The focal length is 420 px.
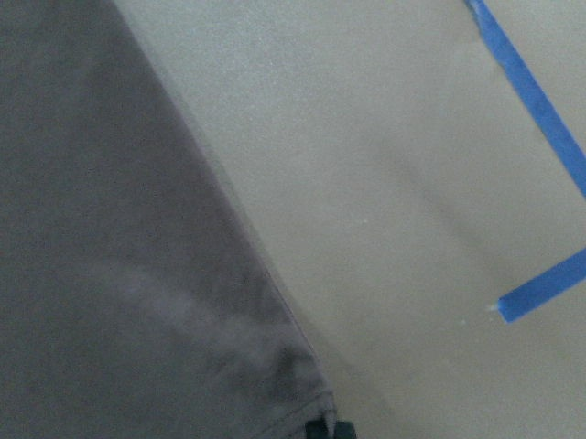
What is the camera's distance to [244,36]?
0.601ft

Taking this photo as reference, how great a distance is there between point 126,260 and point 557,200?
0.572 ft

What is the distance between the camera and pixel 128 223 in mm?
170

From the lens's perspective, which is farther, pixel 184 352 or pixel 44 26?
pixel 44 26

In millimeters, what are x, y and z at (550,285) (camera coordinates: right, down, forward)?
(101, 27, 166)

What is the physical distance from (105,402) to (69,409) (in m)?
0.014

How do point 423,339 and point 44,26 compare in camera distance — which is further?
point 44,26

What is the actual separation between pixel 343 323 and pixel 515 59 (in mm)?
133

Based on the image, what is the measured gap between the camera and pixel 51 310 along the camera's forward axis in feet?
0.540

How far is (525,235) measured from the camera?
0.554 feet

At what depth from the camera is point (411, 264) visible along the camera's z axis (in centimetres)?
16.7

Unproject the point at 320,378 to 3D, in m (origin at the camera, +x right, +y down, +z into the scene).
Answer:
(0.010, 0.060, 0.158)

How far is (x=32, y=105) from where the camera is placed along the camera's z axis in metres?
0.178

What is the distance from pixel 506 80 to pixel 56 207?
0.637ft

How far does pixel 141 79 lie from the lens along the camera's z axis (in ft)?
0.590

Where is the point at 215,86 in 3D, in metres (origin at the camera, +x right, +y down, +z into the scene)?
(-0.033, -0.056, 0.180)

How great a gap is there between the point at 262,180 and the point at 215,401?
0.087 metres

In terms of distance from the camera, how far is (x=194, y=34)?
184mm

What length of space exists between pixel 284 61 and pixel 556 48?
0.117 meters

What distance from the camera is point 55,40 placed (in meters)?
0.183
